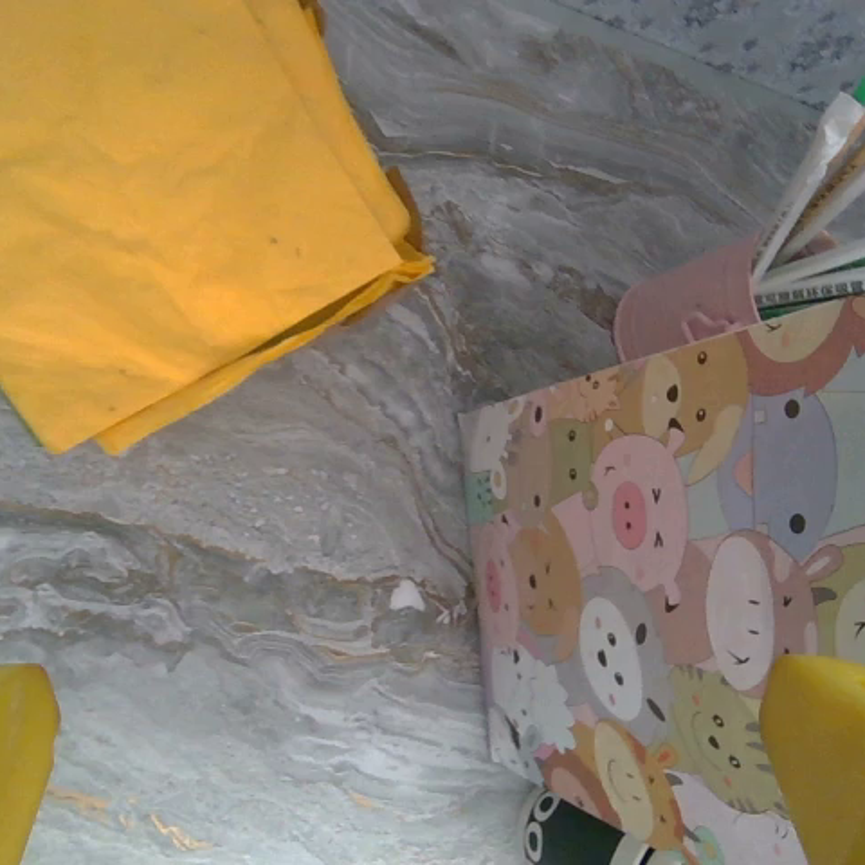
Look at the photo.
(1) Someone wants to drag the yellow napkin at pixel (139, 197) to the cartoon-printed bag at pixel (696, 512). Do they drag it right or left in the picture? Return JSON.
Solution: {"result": "right"}
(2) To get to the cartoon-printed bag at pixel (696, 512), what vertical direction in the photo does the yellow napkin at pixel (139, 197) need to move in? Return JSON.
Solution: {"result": "down"}
